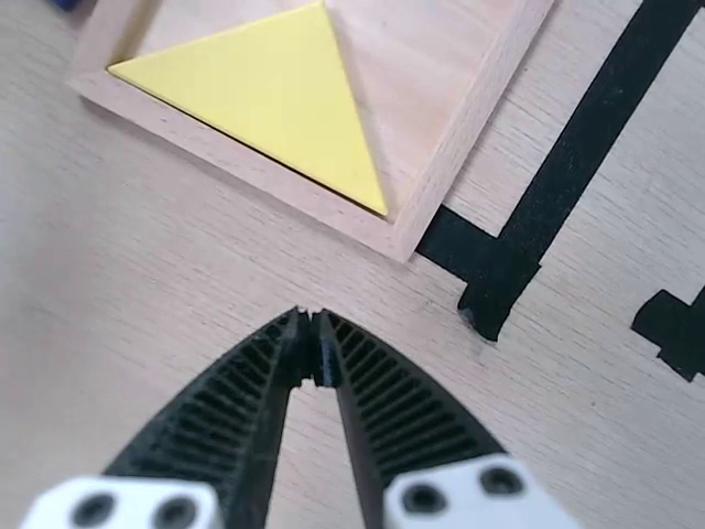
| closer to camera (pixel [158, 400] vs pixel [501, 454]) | pixel [501, 454] |
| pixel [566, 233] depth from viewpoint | 179 millimetres |
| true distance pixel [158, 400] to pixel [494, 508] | 141 millimetres |
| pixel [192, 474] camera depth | 81 millimetres |
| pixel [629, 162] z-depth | 176 millimetres |
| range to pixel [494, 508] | 72 millimetres |
